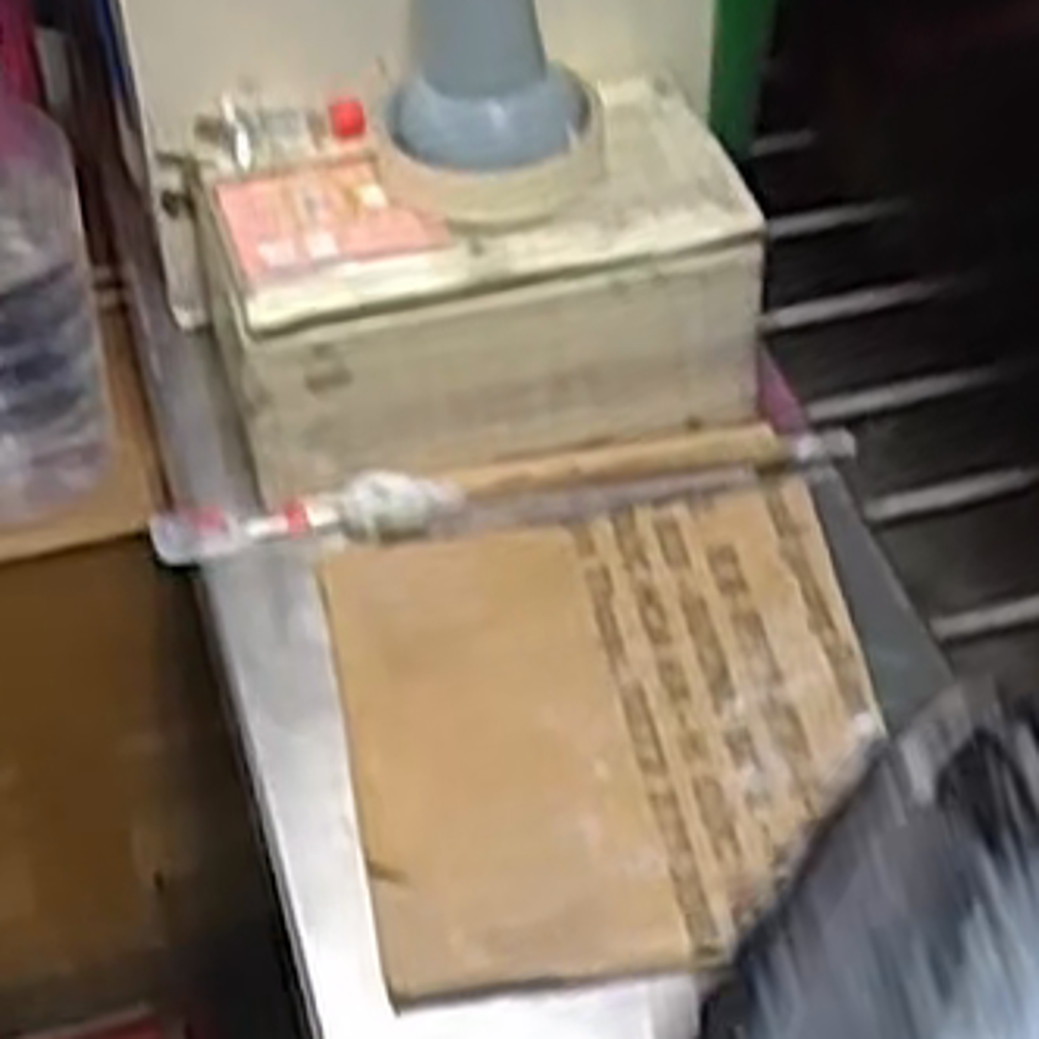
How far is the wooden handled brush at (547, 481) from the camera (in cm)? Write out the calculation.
Edges: (150, 543), (851, 436)
Actual size parallel to the image plane ~ 25.7 cm
Size in the image = sqrt((851 - 150)**2 + (543 - 436)**2) = 709 px
Focal length ~ 2160 px
Depth = focal length * actual size / size in the image = 2160 * 25.7 / 709 = 78.3 cm
